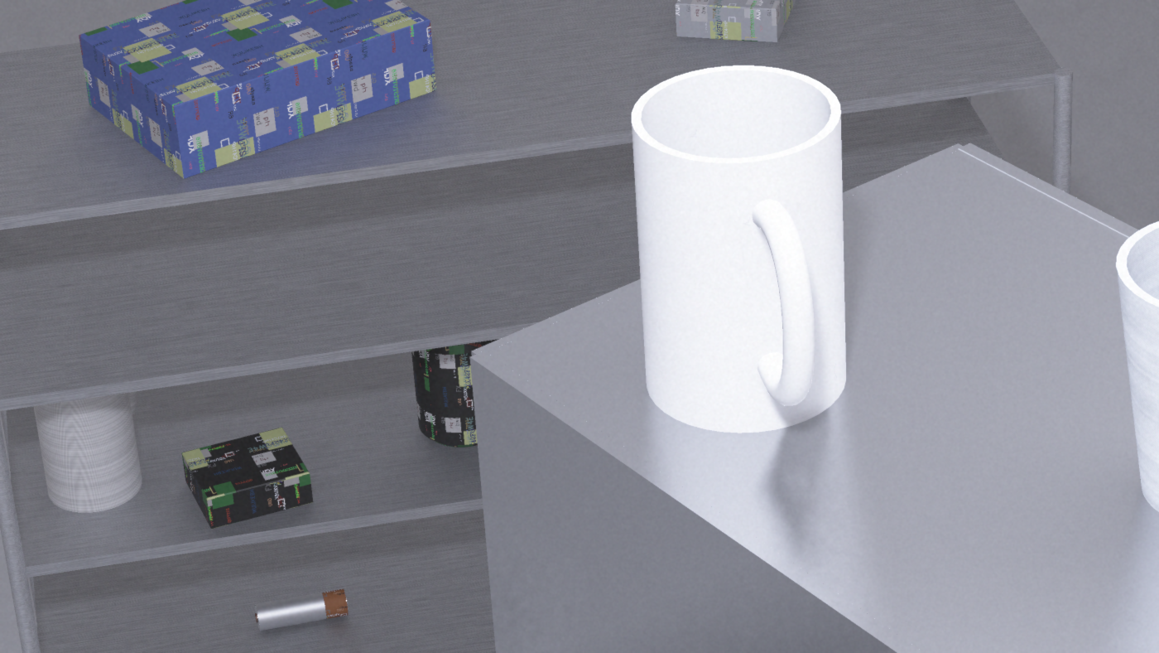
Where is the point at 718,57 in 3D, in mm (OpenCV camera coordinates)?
(101, -196, 2459)

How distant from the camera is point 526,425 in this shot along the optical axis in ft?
3.719

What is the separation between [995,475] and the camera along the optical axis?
1.071 meters

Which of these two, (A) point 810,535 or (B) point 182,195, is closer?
(A) point 810,535

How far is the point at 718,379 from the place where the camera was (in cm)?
109.1

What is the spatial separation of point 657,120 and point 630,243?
4.680 feet

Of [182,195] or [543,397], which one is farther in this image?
[182,195]

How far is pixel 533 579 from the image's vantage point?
1.170 meters

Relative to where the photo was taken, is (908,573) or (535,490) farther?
(535,490)

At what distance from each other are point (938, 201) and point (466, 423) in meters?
1.343

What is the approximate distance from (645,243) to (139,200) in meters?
1.282

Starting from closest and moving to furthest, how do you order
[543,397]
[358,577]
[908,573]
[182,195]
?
[908,573] → [543,397] → [182,195] → [358,577]

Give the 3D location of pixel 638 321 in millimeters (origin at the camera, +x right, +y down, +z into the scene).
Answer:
(20, -2, 1165)

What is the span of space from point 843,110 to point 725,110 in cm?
129.1

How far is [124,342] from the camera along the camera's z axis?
8.015 ft

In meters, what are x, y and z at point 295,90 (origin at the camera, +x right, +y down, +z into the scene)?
(-0.200, -0.166, 2.369)

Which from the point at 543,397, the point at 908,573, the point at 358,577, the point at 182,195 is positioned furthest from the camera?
the point at 358,577

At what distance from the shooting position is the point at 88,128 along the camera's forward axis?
242.0 cm

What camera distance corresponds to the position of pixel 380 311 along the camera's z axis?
2.460 metres

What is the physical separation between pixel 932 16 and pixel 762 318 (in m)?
1.451

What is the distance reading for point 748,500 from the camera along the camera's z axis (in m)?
1.067

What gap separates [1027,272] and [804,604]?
20.3cm

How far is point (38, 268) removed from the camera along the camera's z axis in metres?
2.544
